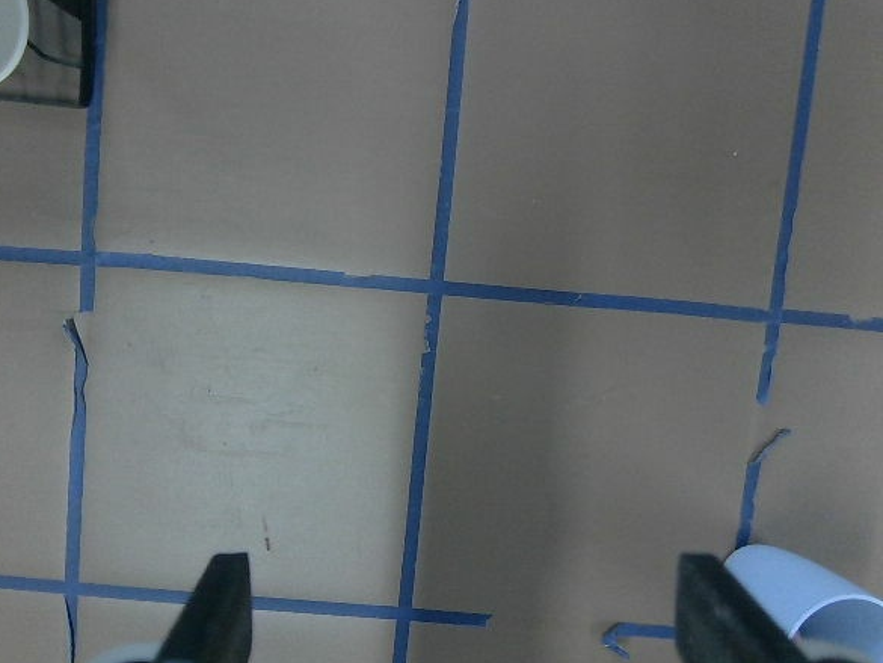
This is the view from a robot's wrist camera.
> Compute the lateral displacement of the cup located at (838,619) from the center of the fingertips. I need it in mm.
right: 271 millimetres
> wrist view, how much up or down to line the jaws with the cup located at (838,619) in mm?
down: 172 millimetres
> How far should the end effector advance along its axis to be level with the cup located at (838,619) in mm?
around 282 millimetres
